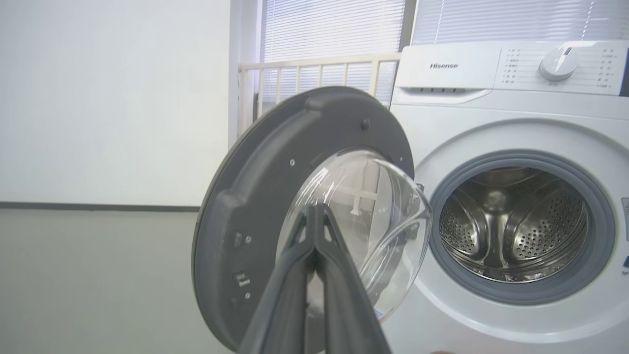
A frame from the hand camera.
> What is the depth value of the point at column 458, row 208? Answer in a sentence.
The point at column 458, row 208 sits 22.1 inches from the camera.
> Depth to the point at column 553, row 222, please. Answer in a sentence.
From where the picture was taken, the point at column 553, row 222 is about 18.0 inches away.
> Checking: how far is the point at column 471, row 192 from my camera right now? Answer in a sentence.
The distance from the camera to the point at column 471, row 192 is 21.6 inches.
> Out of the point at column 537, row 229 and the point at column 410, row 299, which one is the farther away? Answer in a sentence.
Of the point at column 537, row 229 and the point at column 410, row 299, the one with the larger depth is the point at column 410, row 299.
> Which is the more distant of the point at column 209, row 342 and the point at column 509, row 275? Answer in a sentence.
Comparing how far the point at column 209, row 342 and the point at column 509, row 275 are from the camera, the farther is the point at column 209, row 342.
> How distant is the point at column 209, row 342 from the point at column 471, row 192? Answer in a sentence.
As the crow flies, the point at column 471, row 192 to the point at column 209, row 342 is 31.2 inches.
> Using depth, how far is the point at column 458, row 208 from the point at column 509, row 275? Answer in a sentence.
The vector from the point at column 458, row 208 to the point at column 509, row 275 has a length of 6.8 inches.
